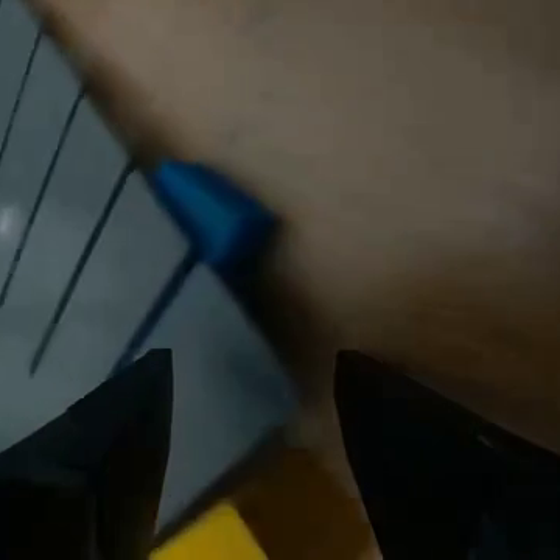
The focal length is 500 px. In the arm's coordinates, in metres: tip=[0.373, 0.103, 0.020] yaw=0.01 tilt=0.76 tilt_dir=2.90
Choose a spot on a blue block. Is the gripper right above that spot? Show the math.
Blue block: pixel (209, 210)
Spot straight below the gripper: (278, 359)
Gap right in the picture ~ -0.021 m
Gap up in the picture ~ 0.033 m
Picture right, in the arm's axes = (cos(yaw), sin(yaw)) = (cos(0.01), sin(0.01)) = (1.000, 0.010)
Picture up, in the arm's axes = (-sin(yaw), cos(yaw)) = (-0.010, 1.000)
Move = gap right * picture right + gap up * picture up = -0.021 * (1.000, 0.010) + 0.033 * (-0.010, 1.000) = (-0.021, 0.033) m
Target = tip + move = (0.373, 0.103) + (-0.021, 0.033) = (0.352, 0.136) m
Length of the move = sqrt((-0.021)**2 + 0.033**2) = 0.039 m
Lined up (within 0.02 m)? 0.039 >= 0.02, so no
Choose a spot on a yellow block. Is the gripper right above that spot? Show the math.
Yellow block: pixel (217, 532)
Spot straight below the gripper: (278, 359)
Gap right in the picture ~ -0.005 m
Gap up in the picture ~ -0.039 m
Picture right, in the arm's axes = (cos(yaw), sin(yaw)) = (cos(0.01), sin(0.01)) = (1.000, 0.010)
Picture up, in the arm's axes = (-sin(yaw), cos(yaw)) = (-0.010, 1.000)
Move = gap right * picture right + gap up * picture up = -0.005 * (1.000, 0.010) + (-0.039) * (-0.010, 1.000) = (-0.005, -0.039) m
Target = tip + move = (0.373, 0.103) + (-0.005, -0.039) = (0.368, 0.064) m
Length of the move = sqrt((-0.005)**2 + (-0.039)**2) = 0.039 m
Lined up (within 0.02 m)? 0.039 >= 0.02, so no
